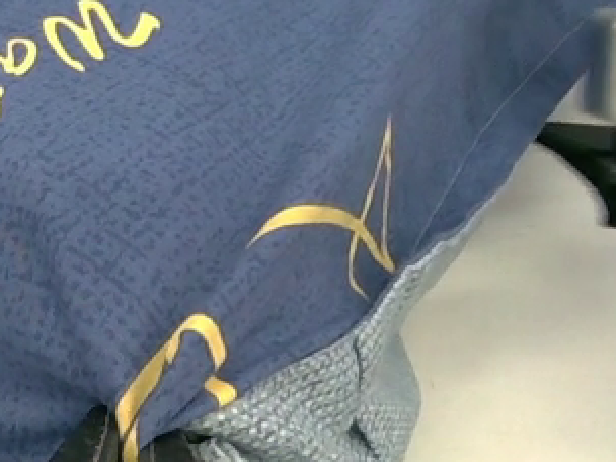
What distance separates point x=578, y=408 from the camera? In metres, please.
I'd estimate 0.575 metres.
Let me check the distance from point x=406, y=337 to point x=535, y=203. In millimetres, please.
I get 161 millimetres.
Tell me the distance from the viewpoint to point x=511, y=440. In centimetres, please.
The camera is 54.7 centimetres from point x=511, y=440.
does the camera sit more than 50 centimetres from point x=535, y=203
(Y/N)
Y.
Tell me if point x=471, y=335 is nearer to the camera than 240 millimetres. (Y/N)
N.
